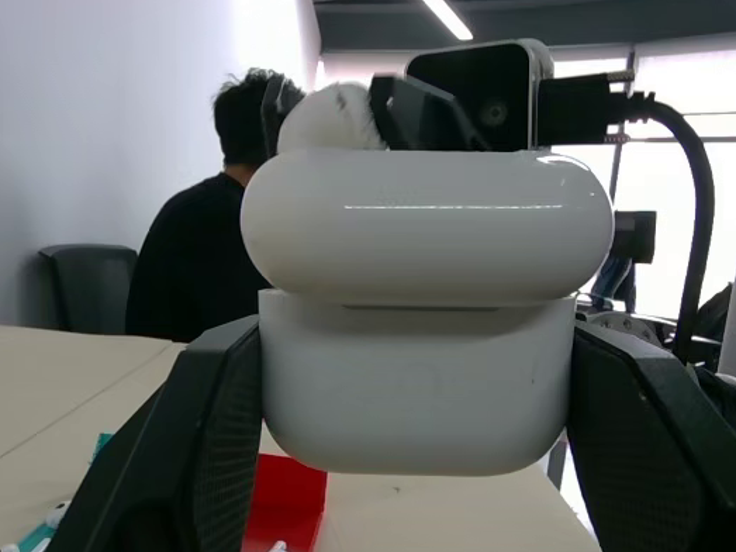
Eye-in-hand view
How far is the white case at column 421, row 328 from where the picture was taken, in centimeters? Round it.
roughly 8cm
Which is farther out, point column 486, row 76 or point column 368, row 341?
point column 486, row 76
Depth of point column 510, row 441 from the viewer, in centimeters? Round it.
roughly 8cm
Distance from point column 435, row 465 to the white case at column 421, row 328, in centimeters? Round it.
roughly 2cm
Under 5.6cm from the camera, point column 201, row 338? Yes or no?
no
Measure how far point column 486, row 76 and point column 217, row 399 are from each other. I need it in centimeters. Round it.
roughly 16cm
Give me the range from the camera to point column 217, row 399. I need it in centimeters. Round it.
roughly 7cm
